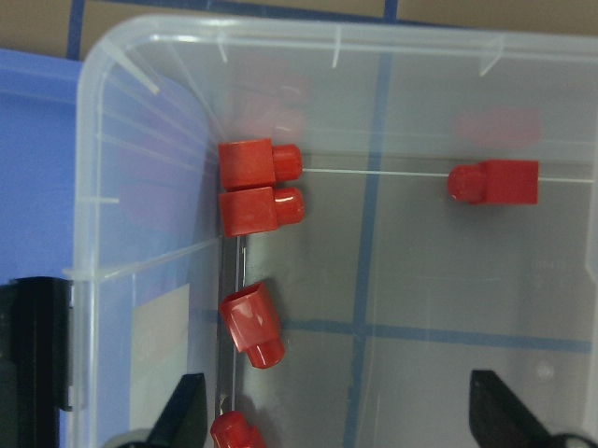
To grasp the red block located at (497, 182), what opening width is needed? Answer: About 0.030 m.
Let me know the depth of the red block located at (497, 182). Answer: Depth: 0.302 m.
